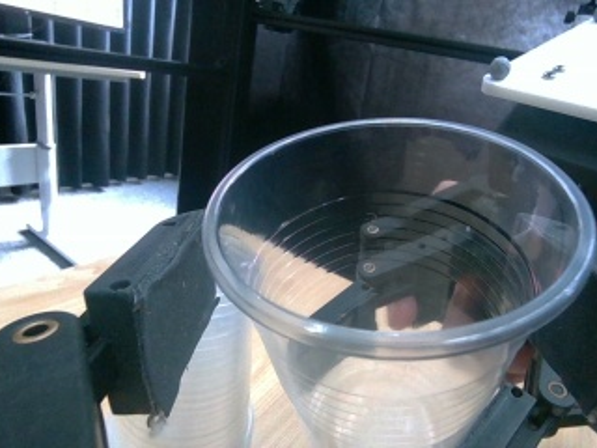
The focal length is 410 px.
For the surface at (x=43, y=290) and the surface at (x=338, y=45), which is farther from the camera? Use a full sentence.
Of the surface at (x=43, y=290) and the surface at (x=338, y=45), the more distant from the viewpoint is the surface at (x=338, y=45).
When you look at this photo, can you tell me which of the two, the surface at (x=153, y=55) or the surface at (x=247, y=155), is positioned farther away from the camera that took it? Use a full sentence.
Ranking the surface at (x=153, y=55) and the surface at (x=247, y=155) by depth, the farther comes out as the surface at (x=153, y=55).
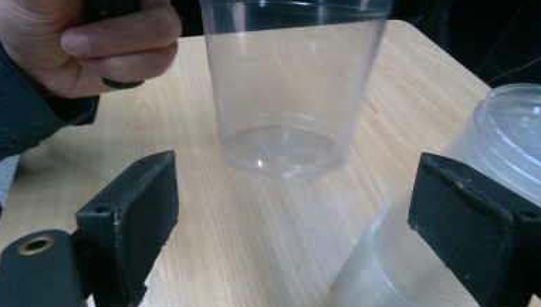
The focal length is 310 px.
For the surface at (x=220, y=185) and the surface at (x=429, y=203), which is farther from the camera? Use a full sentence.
Of the surface at (x=220, y=185) and the surface at (x=429, y=203), the more distant from the viewpoint is the surface at (x=220, y=185).
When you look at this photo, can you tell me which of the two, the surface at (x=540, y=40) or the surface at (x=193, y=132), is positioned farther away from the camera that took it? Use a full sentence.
Ranking the surface at (x=540, y=40) and the surface at (x=193, y=132) by depth, the farther comes out as the surface at (x=540, y=40).
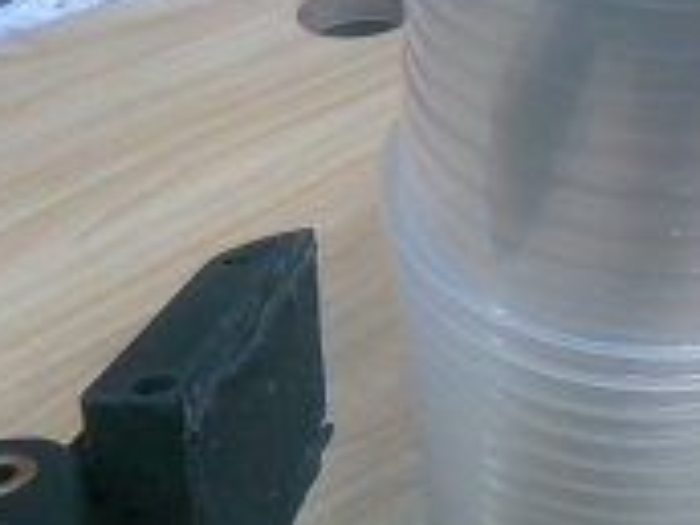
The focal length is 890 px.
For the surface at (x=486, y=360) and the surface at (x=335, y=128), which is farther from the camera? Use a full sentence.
Of the surface at (x=486, y=360) and the surface at (x=335, y=128), the more distant from the viewpoint is the surface at (x=335, y=128).
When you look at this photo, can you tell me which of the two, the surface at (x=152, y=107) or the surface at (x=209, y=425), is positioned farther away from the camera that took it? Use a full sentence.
Ranking the surface at (x=152, y=107) and the surface at (x=209, y=425) by depth, the farther comes out as the surface at (x=152, y=107).
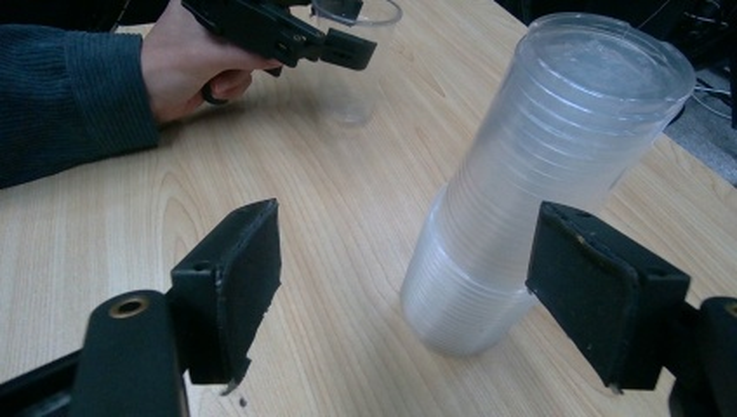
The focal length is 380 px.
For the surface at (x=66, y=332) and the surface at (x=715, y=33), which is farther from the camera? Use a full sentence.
Of the surface at (x=66, y=332) and the surface at (x=715, y=33), the more distant from the viewpoint is the surface at (x=715, y=33).
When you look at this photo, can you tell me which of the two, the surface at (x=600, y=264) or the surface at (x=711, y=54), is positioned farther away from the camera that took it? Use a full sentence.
Ranking the surface at (x=600, y=264) and the surface at (x=711, y=54) by depth, the farther comes out as the surface at (x=711, y=54).
